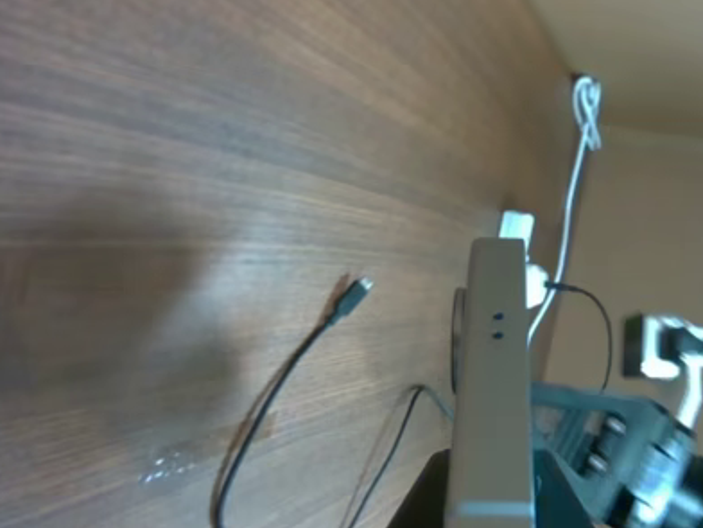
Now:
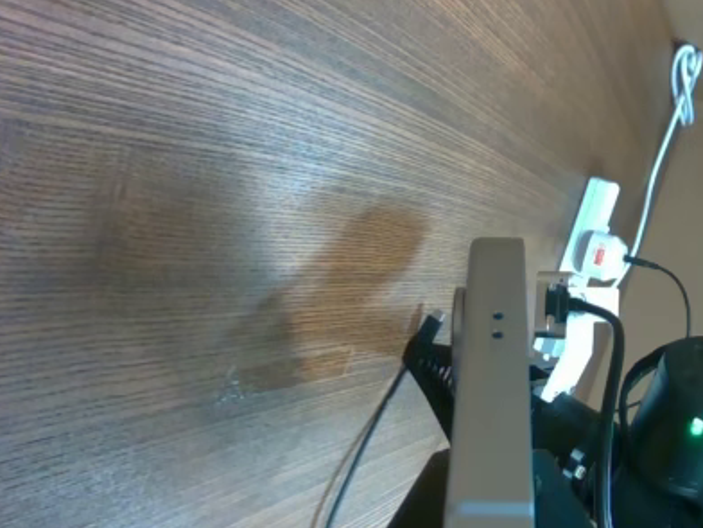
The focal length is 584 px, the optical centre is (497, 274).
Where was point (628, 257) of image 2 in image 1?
[551, 283]
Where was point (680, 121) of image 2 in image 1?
[588, 146]
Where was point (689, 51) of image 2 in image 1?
[587, 82]
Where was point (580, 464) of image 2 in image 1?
hidden
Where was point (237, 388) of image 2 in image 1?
[162, 467]
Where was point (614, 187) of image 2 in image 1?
[528, 218]
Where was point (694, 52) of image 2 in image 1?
[592, 83]
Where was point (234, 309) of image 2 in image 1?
[149, 391]
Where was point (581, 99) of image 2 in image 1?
[485, 142]
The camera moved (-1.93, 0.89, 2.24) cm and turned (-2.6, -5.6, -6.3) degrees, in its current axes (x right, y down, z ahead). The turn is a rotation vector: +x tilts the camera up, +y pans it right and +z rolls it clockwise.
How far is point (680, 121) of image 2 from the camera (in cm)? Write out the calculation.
Match in image 1: (588, 146)
Lens distortion: small
Without the rotation = (588, 146) rotated by (2.6, 5.6, 6.3) degrees = (664, 129)
Disparity in x = 664 - 680 = -16 px
Pixels from centre = 664 - 497 = 167 px
Depth = (focal length * move right - pixels from centre * move ahead) / disparity = (584 * (-1.93) - 167 * 2.24) / (-16) = (-1127.12 - 374.08) / (-16) = -1501.2 / (-16) = 93.8 cm
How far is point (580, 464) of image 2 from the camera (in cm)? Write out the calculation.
Match in image 1: hidden, so can't triangulate
Depth by eye ~ 32.1 cm
